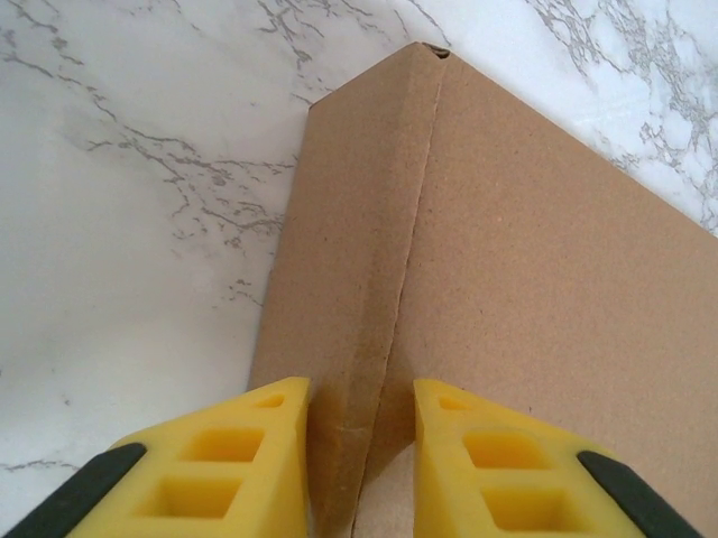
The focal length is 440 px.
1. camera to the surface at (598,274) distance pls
14.5 cm
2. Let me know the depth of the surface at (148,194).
10.9 cm
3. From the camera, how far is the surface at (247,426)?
7.1 cm
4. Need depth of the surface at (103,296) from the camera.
10.4 cm
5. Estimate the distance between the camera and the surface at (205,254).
11.7 cm
